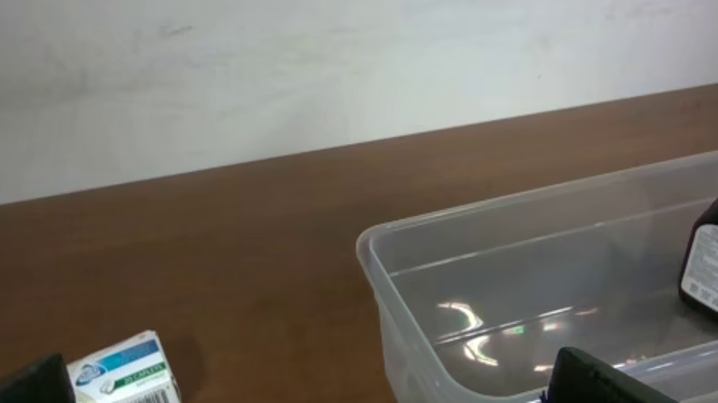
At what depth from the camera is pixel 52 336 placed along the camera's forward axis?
357 mm

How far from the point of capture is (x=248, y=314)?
0.370 meters

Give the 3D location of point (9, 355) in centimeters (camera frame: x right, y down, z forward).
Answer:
(-25.9, 11.4, 34.1)

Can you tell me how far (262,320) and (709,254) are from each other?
0.298 metres

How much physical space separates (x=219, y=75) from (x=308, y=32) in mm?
112

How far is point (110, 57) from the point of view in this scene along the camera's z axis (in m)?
0.516

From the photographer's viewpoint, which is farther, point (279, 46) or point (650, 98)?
point (650, 98)

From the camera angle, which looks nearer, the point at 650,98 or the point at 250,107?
the point at 250,107

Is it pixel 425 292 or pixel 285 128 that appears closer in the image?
pixel 425 292

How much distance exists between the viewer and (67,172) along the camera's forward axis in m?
0.558

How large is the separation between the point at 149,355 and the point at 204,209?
0.798 ft

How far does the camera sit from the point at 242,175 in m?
0.583

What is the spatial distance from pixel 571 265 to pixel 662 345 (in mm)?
72

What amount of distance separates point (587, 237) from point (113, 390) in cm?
30.6

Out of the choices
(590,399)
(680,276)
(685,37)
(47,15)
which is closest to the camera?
(590,399)

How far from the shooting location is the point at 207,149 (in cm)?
59.1

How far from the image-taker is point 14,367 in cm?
33.1

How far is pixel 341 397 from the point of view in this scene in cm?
30.1

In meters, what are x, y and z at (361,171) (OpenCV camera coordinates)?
(0.001, -0.035, 0.571)

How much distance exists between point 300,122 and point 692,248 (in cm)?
41.5

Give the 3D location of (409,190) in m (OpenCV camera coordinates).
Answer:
(0.052, -0.011, 0.524)

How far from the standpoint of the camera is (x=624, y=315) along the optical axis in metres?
0.351

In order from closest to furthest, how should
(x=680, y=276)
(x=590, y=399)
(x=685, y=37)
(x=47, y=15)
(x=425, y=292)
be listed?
(x=590, y=399) < (x=425, y=292) < (x=680, y=276) < (x=47, y=15) < (x=685, y=37)
